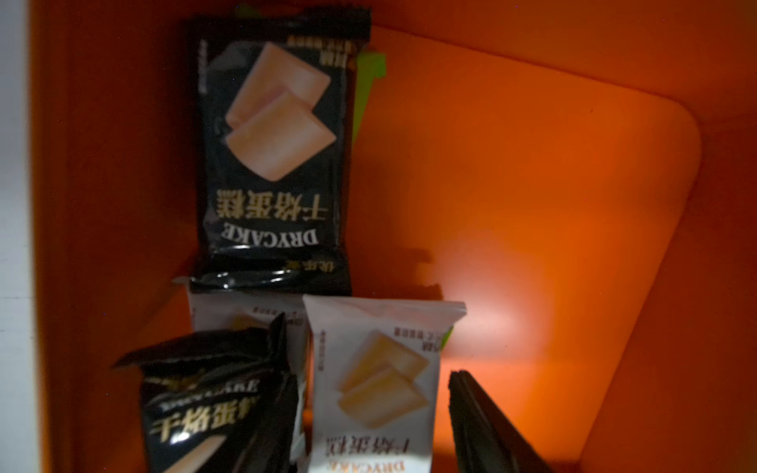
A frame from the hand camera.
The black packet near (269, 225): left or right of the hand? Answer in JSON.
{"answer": "left"}
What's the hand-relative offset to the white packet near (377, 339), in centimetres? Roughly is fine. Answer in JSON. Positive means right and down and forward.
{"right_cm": 0, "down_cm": -2, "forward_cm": 0}
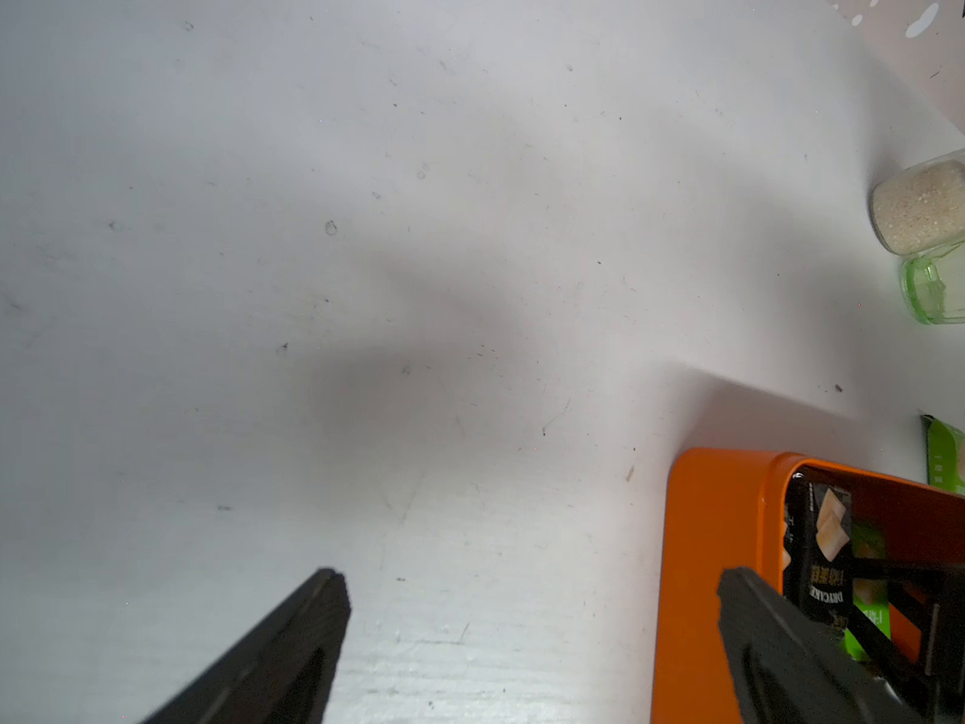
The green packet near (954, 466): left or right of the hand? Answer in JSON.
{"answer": "right"}
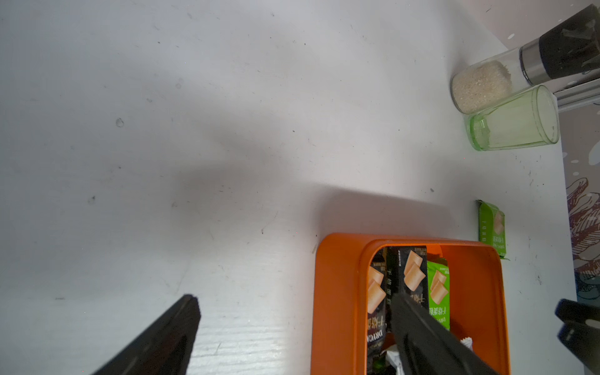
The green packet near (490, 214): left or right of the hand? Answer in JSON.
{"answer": "right"}
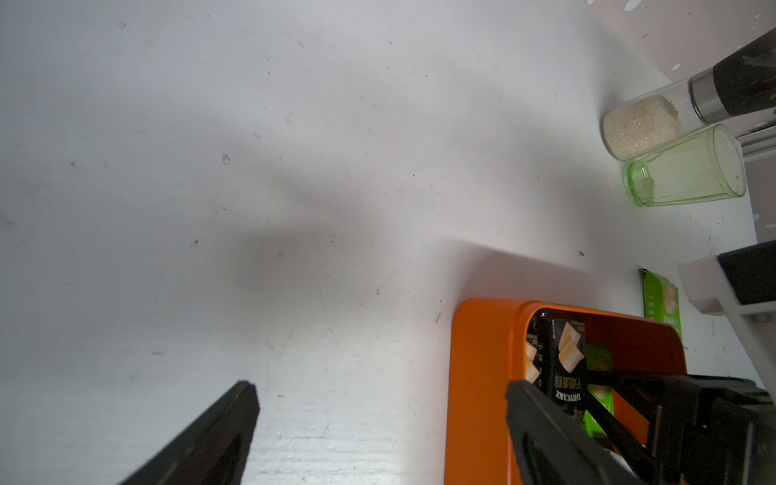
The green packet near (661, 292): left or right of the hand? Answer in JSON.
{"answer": "right"}
